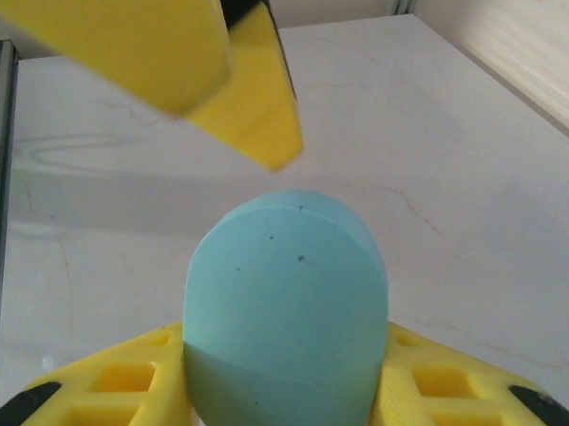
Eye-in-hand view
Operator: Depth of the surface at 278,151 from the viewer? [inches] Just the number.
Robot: 3.7
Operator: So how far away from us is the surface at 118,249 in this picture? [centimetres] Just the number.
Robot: 35.8
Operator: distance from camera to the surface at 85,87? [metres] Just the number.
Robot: 0.511
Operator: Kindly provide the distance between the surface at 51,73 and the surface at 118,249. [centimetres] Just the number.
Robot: 34.0
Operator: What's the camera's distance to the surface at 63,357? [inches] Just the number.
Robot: 11.5
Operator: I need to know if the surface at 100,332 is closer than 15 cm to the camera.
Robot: No.
